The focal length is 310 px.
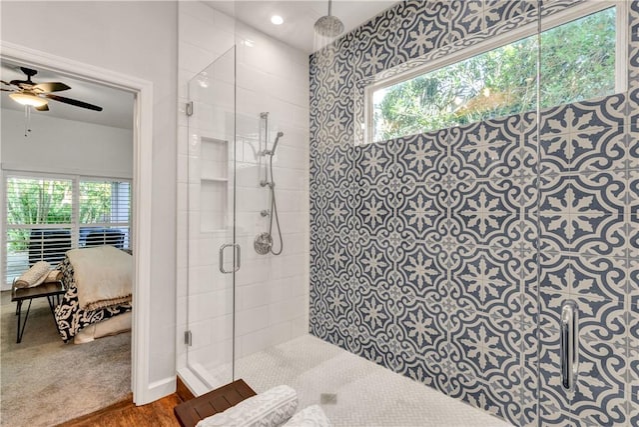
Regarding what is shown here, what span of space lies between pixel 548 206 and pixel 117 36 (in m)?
2.50

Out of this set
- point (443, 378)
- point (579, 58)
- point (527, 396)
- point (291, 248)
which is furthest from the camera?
point (291, 248)

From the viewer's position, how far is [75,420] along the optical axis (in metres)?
1.80

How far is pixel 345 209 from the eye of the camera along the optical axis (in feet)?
7.48

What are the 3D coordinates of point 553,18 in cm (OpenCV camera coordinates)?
(99, -83, 130)

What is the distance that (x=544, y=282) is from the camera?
4.55 ft

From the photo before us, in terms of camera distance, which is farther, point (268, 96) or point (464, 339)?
point (268, 96)

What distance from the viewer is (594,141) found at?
1.24 metres

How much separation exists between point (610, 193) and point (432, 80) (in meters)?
1.14

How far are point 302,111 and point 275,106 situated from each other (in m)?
0.21

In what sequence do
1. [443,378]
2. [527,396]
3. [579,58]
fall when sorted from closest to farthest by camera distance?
[579,58] → [527,396] → [443,378]

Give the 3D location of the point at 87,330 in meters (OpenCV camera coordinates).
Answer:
(-2.26, 1.14, 2.97)

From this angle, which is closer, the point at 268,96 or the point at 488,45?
the point at 488,45

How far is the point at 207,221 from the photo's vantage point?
7.00 feet

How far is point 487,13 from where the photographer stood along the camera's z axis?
1700mm

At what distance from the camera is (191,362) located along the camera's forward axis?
6.86ft

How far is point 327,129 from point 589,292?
175 centimetres

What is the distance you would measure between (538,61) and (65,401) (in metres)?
3.32

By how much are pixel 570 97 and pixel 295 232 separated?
175 centimetres

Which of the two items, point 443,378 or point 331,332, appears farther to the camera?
point 331,332

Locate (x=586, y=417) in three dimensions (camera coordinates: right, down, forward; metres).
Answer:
(1.08, 0.82, 1.23)

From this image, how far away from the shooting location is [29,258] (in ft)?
16.0

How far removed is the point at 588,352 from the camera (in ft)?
3.94
